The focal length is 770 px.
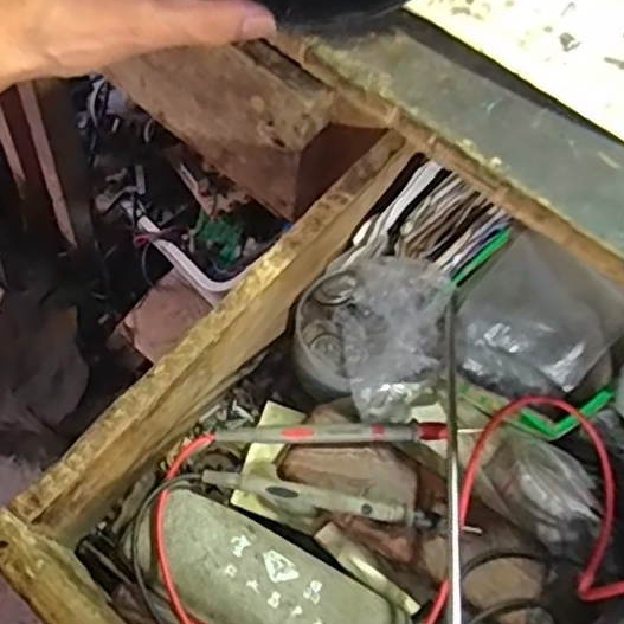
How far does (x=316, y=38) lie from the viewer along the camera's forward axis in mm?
364

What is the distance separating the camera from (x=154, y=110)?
575mm

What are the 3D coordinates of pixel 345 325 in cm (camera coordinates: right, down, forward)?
(1.9, 0.7, 44.9)

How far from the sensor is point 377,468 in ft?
1.419

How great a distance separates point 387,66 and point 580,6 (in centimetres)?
11.0

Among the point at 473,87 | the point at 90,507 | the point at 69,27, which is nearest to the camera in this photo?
the point at 69,27

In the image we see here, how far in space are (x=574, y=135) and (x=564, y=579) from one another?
237 millimetres

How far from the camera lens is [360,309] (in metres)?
0.462

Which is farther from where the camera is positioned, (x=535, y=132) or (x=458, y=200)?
(x=458, y=200)

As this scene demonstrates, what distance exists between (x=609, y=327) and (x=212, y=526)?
241 mm

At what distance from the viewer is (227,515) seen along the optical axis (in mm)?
421

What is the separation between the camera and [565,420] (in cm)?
44.4

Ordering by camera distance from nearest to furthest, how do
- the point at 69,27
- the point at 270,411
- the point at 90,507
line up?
the point at 69,27 < the point at 90,507 < the point at 270,411

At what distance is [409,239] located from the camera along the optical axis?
0.463 m

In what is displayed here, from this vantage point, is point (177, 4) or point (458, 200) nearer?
point (177, 4)

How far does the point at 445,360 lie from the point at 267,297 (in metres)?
0.109

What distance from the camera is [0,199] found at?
1200 millimetres

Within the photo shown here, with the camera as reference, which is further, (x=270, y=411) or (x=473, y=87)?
(x=270, y=411)

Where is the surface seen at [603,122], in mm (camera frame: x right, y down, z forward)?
(130, -86, 353)

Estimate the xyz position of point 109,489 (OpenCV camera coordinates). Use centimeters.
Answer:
(-11.1, 9.6, 42.0)

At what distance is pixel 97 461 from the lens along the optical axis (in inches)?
14.97

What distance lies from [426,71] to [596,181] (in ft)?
0.298

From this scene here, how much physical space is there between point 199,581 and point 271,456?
0.271ft
